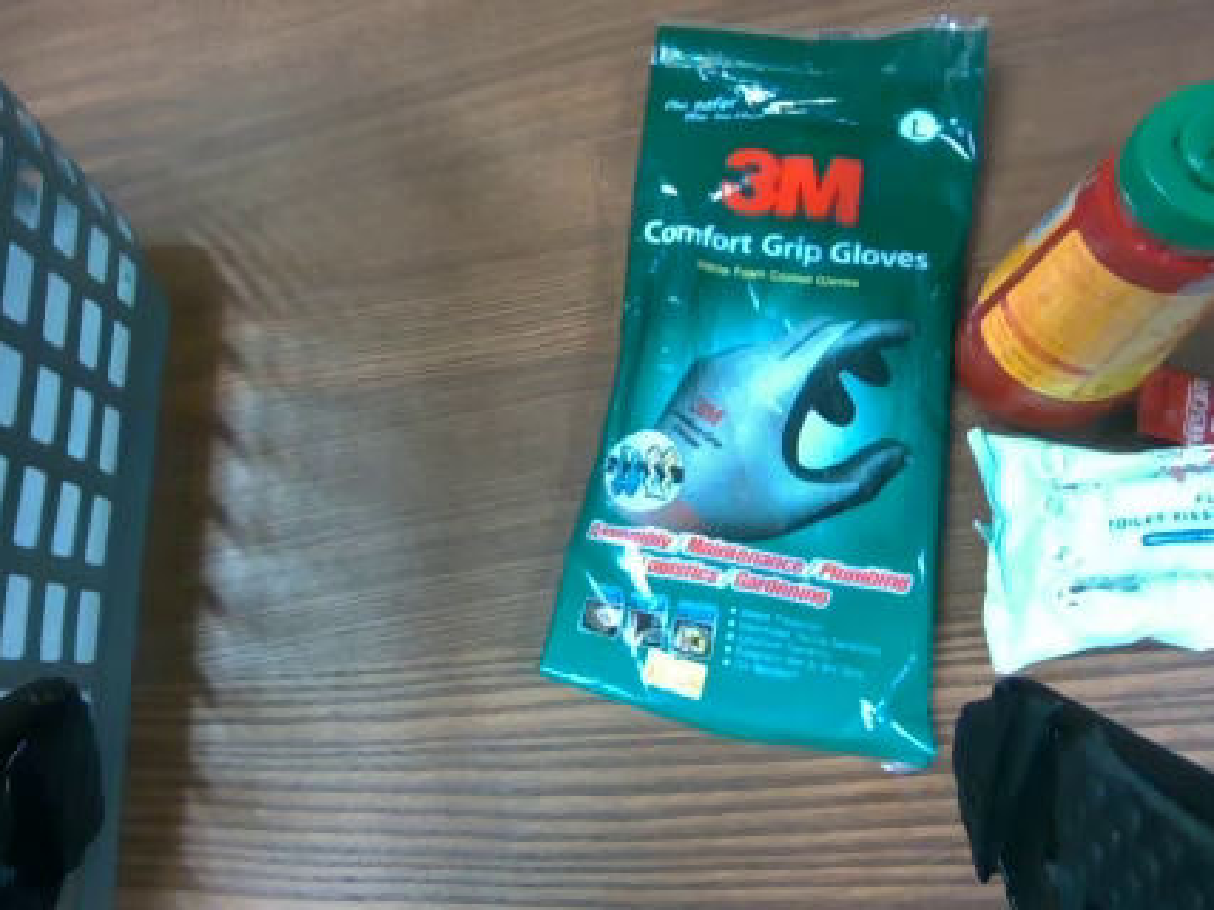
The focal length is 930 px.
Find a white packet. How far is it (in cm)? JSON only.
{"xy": [1201, 550], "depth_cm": 29.6}
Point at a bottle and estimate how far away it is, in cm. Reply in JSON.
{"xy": [1104, 285], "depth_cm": 25.3}
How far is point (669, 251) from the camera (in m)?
0.381
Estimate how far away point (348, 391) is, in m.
0.408
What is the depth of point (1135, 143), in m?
0.225
